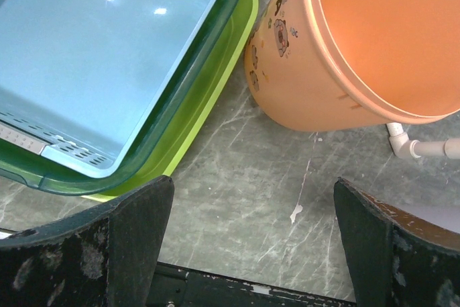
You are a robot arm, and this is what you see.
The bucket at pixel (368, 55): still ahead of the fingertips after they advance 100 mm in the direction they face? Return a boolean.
true
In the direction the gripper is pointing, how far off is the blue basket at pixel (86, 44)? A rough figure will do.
239 mm
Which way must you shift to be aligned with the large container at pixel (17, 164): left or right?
left
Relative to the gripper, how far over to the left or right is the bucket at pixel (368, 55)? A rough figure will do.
174 mm to the right
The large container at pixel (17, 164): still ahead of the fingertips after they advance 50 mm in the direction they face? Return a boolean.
true
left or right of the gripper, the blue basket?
left
